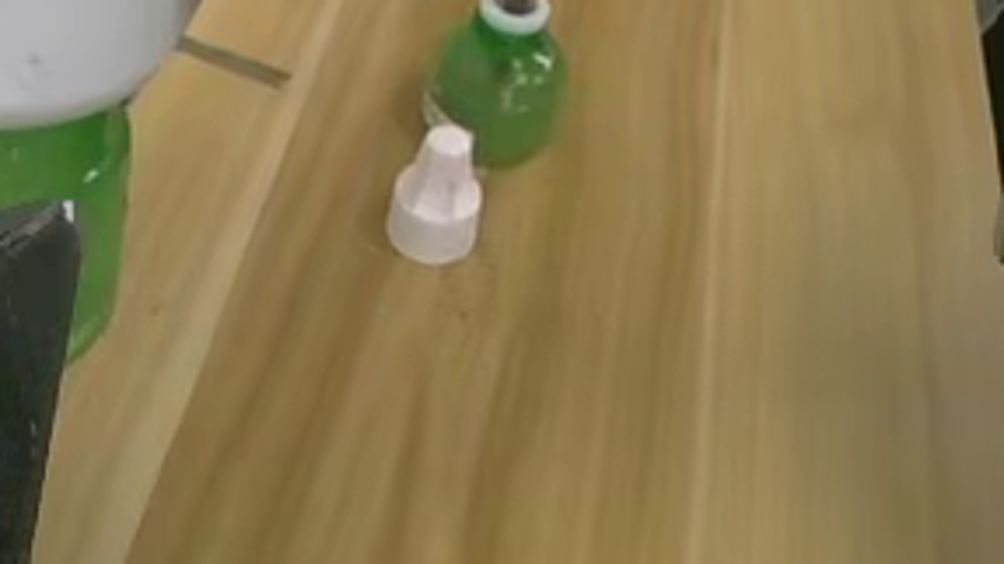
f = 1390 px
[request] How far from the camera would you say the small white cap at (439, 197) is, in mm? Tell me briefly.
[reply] In this image, the depth of the small white cap at (439, 197) is roughly 409 mm.
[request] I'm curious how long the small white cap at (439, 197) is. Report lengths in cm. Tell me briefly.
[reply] Physically, the small white cap at (439, 197) is about 4.3 cm in length.
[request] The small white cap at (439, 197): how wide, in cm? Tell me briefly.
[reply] To fit around the small white cap at (439, 197), the fingers should spread 2.5 cm.
